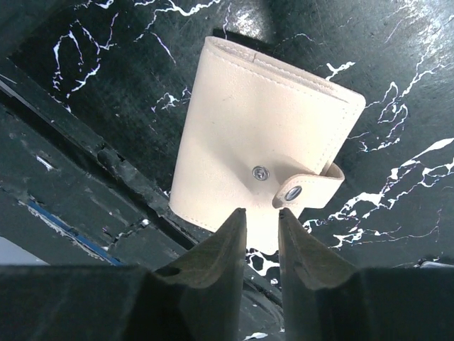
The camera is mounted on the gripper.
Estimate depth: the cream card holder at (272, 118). 5.5 inches.
